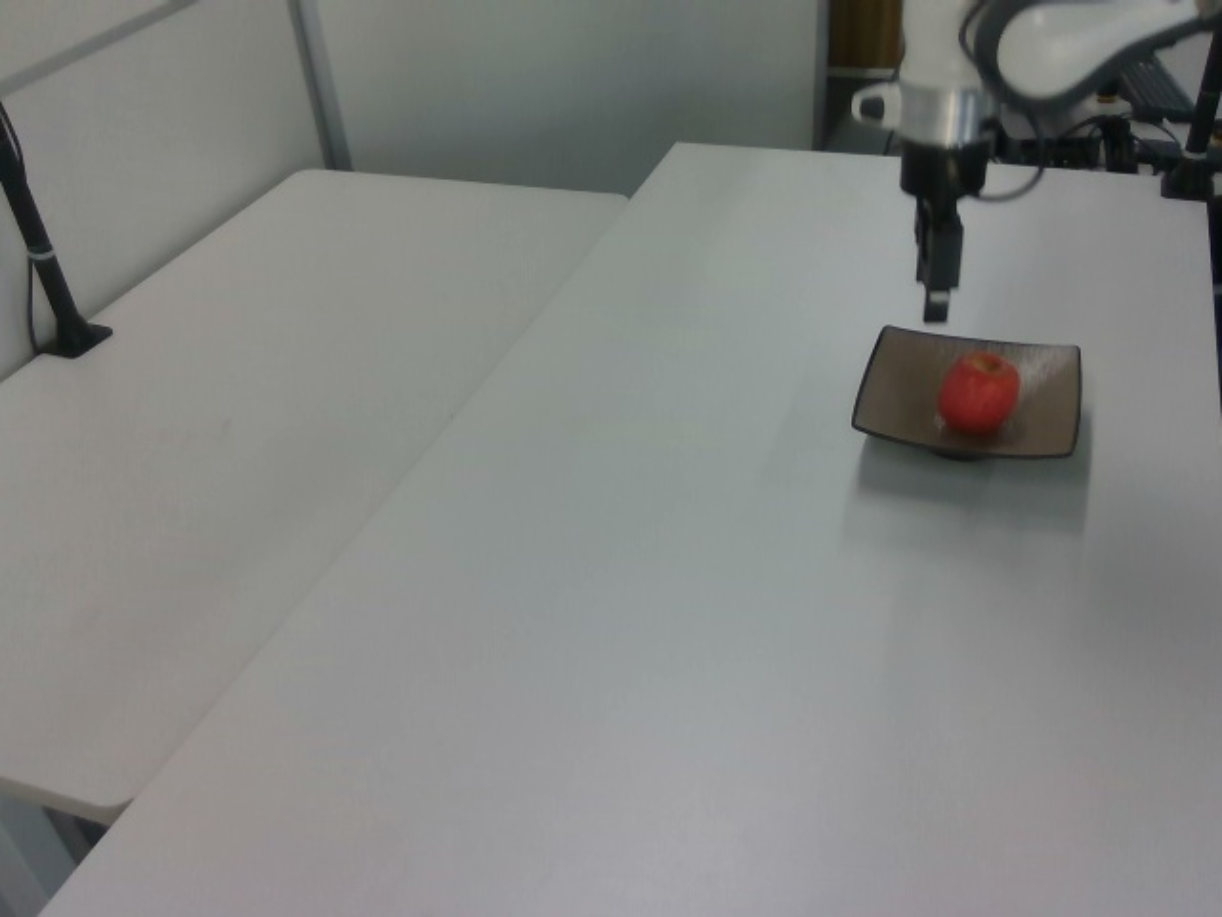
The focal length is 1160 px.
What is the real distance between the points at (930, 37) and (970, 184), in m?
0.137
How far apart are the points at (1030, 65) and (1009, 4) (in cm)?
4.8
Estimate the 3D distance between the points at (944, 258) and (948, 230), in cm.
2.5
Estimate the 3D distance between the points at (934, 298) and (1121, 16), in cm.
30.2
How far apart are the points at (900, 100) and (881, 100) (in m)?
0.025
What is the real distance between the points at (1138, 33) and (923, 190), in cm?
23.9
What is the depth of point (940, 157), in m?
1.015
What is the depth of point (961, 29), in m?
0.947
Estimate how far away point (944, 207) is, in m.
1.038
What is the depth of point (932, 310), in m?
1.075
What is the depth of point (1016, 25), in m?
0.850
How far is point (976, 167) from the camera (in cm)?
102.4
